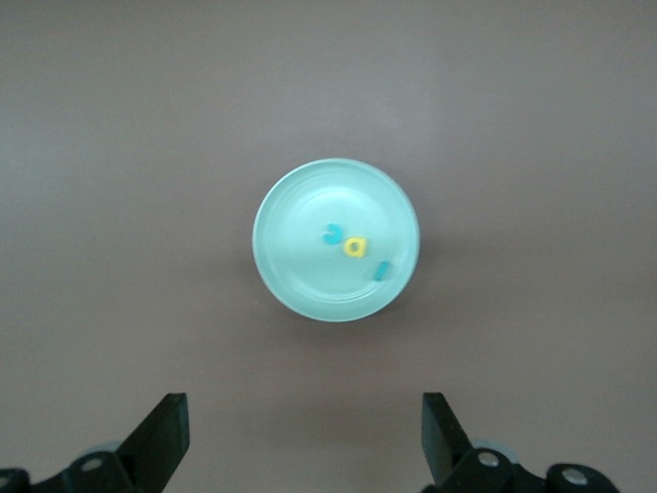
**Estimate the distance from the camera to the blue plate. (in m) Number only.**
0.492

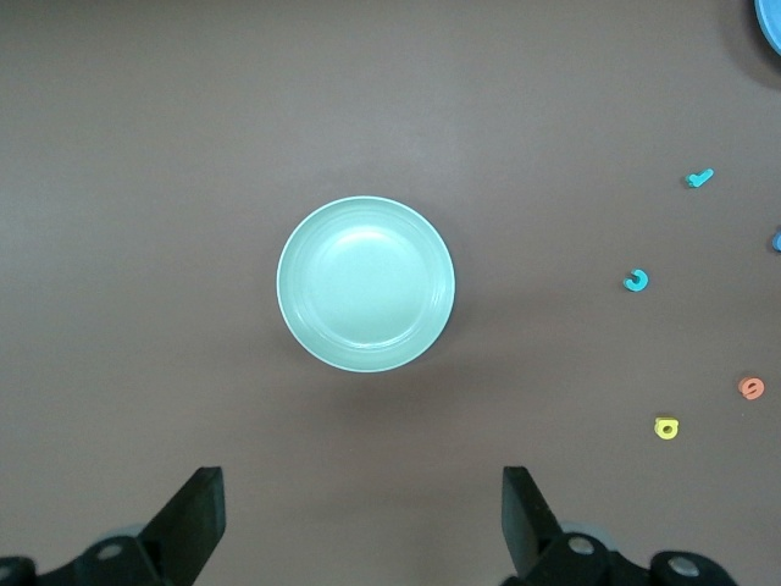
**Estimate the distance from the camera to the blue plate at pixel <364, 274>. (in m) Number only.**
0.542

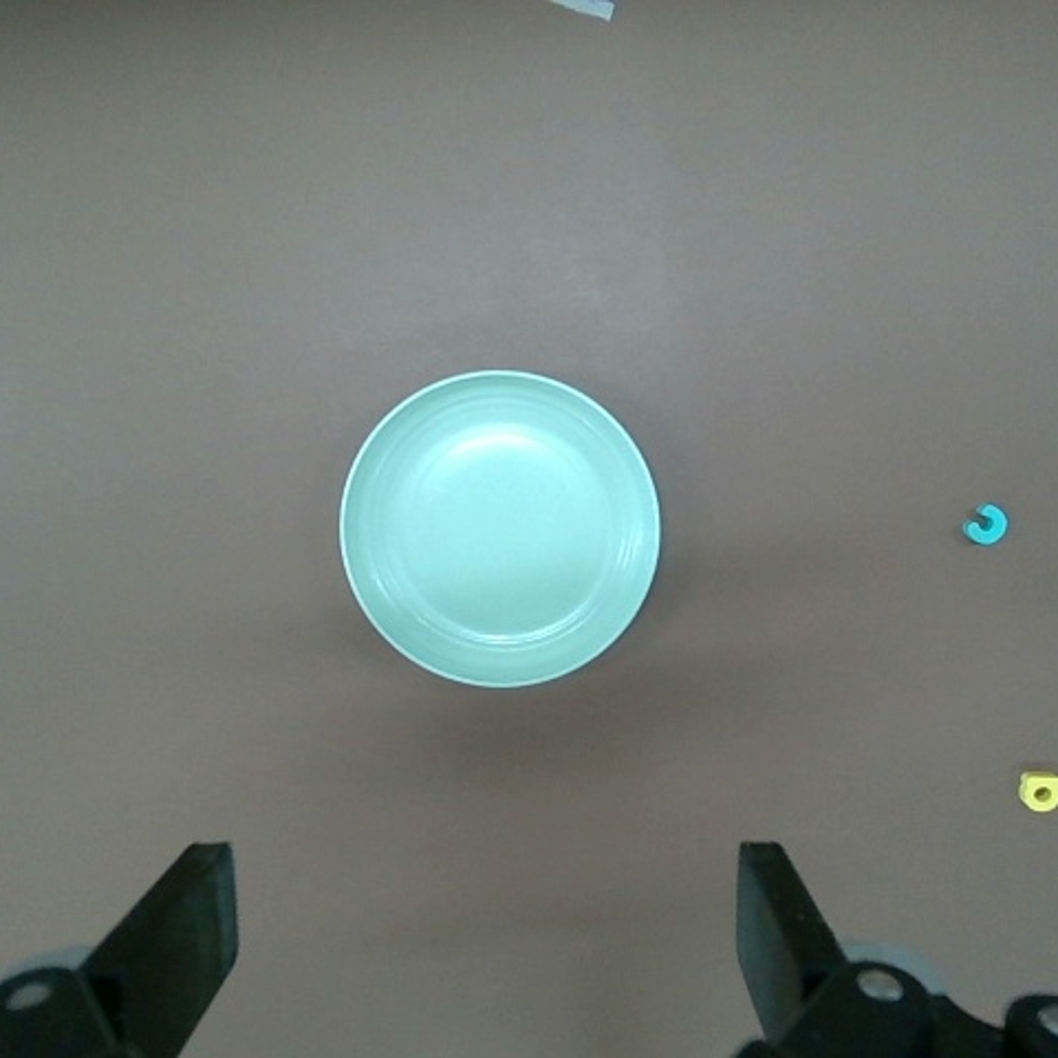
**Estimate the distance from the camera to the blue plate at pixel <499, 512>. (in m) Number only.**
0.546

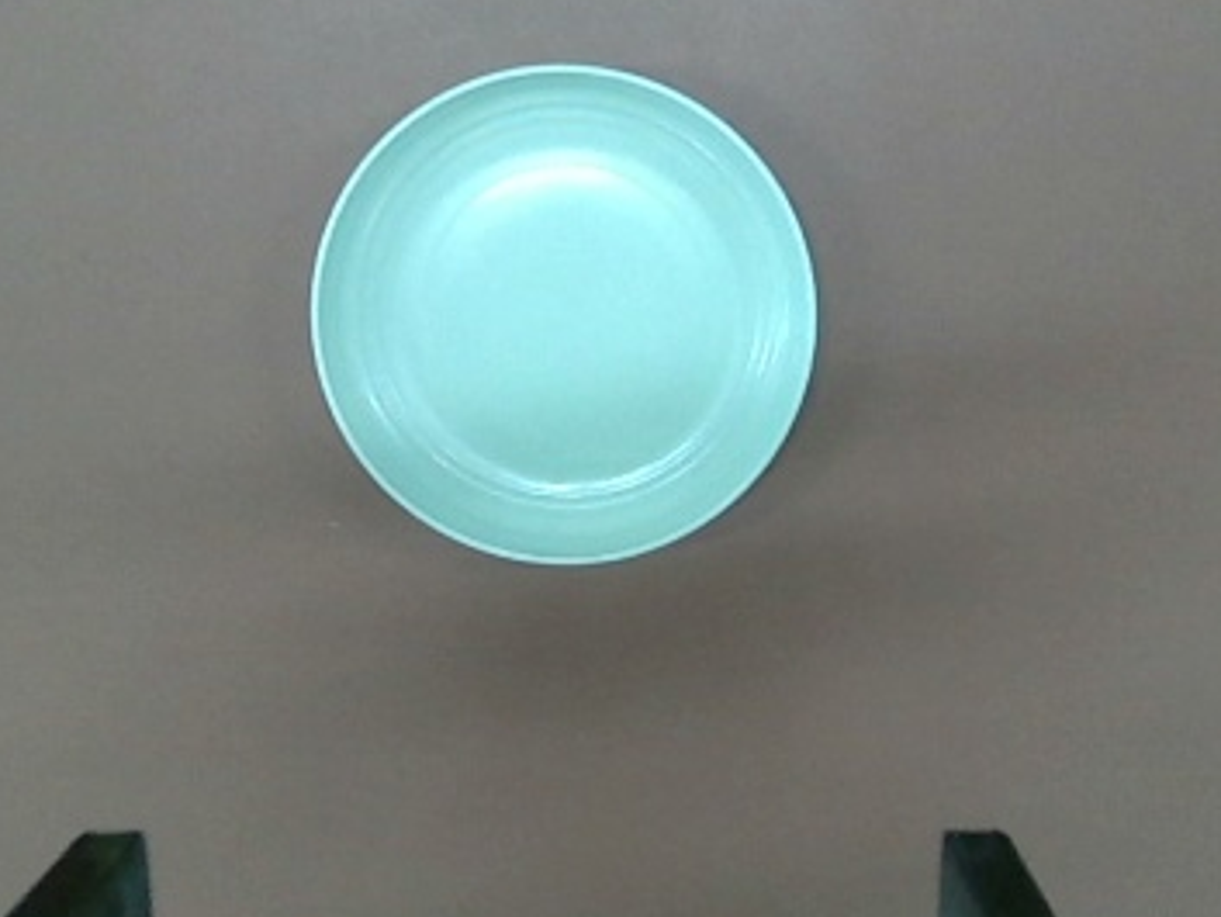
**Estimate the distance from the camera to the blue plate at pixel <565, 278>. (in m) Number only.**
0.542

